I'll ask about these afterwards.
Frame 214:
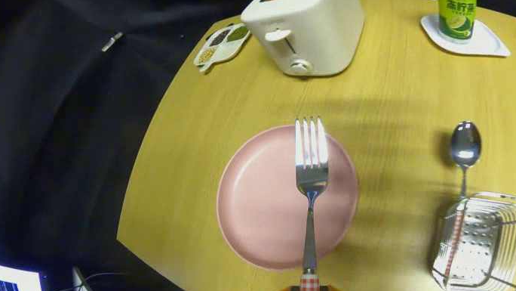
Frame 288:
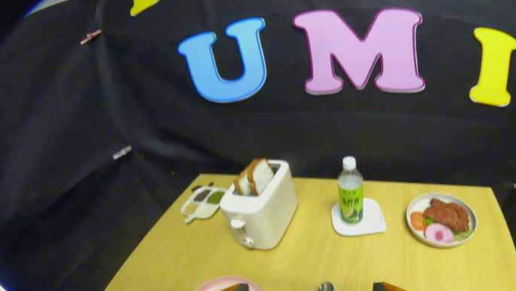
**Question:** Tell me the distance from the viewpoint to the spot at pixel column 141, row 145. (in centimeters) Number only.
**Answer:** 118.4

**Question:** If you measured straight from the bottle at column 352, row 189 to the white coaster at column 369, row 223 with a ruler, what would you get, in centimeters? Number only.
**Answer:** 14.0

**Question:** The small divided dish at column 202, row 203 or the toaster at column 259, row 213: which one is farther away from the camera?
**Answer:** small divided dish

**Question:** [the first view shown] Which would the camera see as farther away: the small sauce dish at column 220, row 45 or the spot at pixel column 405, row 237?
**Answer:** small sauce dish at column 220, row 45

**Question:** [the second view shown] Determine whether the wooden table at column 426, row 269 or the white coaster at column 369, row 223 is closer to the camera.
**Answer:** wooden table

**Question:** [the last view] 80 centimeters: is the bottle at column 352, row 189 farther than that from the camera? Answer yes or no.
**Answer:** No.

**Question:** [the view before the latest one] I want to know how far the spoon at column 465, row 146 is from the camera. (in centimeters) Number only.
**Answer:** 19.4

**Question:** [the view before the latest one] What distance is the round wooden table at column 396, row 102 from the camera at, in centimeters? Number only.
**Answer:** 30.5

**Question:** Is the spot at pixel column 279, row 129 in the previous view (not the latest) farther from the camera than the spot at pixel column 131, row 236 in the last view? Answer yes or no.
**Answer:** No.

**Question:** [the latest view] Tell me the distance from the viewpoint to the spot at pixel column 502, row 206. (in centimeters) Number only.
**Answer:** 59.0

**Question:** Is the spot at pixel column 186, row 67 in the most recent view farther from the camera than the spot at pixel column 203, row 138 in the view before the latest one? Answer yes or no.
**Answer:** Yes.

